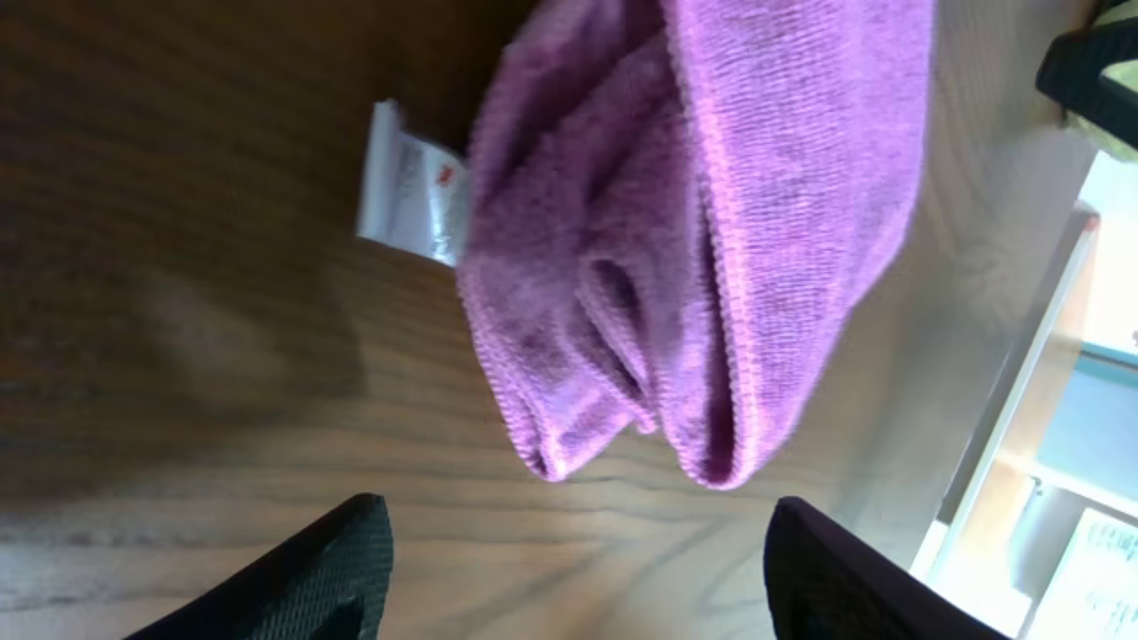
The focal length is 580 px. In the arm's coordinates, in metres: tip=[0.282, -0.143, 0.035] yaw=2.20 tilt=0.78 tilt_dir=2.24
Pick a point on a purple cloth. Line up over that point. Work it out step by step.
Purple cloth: at (701, 127)
Going straight down, the gripper lands at: (414, 409)
Gap right in the image ≈ 0.042 m
Gap up in the image ≈ 0.059 m
Image right, in the arm's axes = (cos(yaw), sin(yaw)) = (cos(2.20), sin(2.20)) = (-0.589, 0.808)
Image up, in the arm's axes = (-sin(yaw), cos(yaw)) = (-0.808, -0.589)
Move = gap right × image right + gap up × image up = 0.042 × (-0.589, 0.808) + 0.059 × (-0.808, -0.589) = (-0.072, -0.001) m
Target = tip + move = (0.282, -0.143) + (-0.072, -0.001) = (0.210, -0.144) m
Length of the move = √((-0.072)² + (-0.001)²) = 0.072 m
Lined up before moving (within 0.02 m)? 0.072 ≥ 0.02, so no
